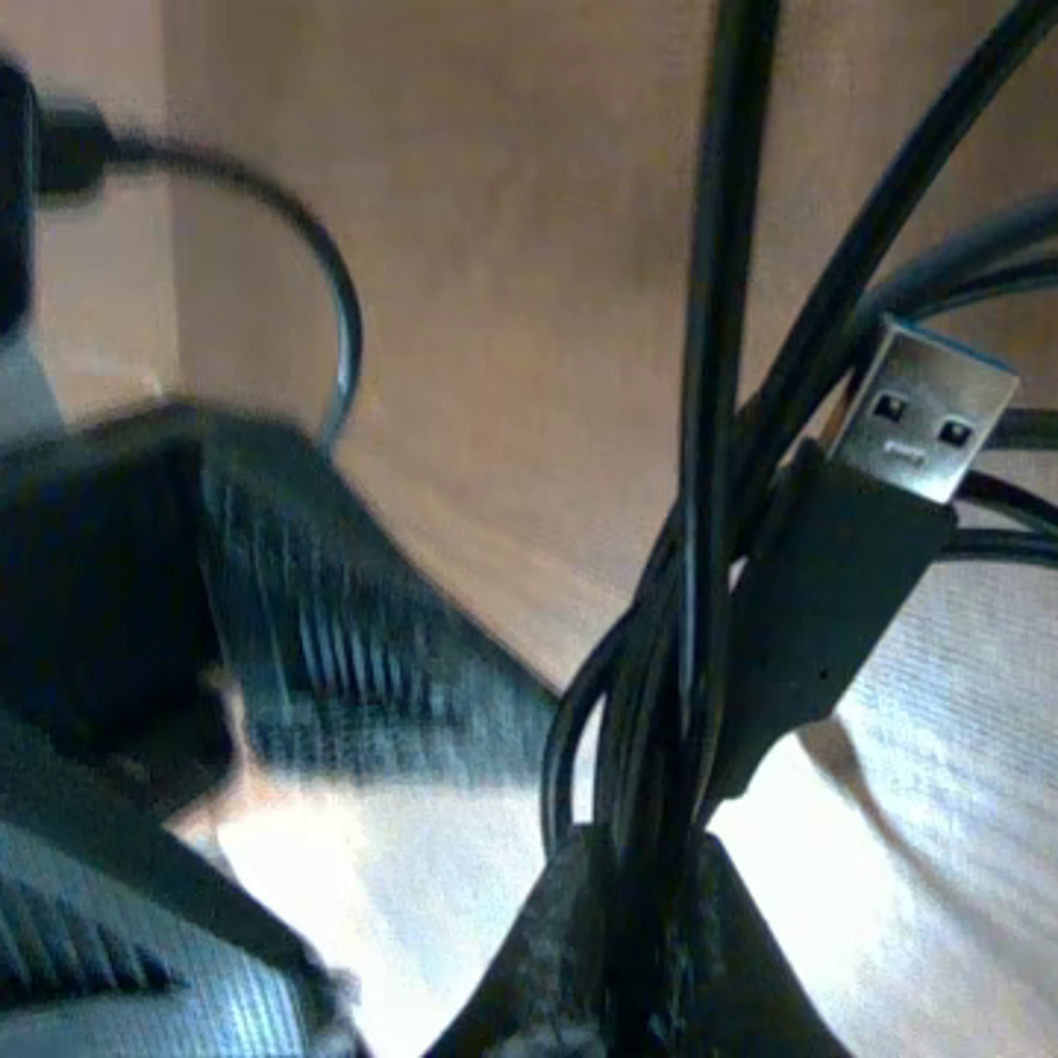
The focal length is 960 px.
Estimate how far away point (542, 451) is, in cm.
30.3
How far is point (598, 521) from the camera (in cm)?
28.0
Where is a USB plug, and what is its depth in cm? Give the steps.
Position in the image: (933, 401)
Endpoints: (889, 483), (955, 345)
Apparent span = sqrt((955 - 889)^2 + (483 - 345)^2) = 153 px
True span ≈ 1.4 cm
Depth = focal length * true span / apparent span = 960 * 1.4 / 153 = 8.8 cm
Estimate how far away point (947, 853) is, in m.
0.19
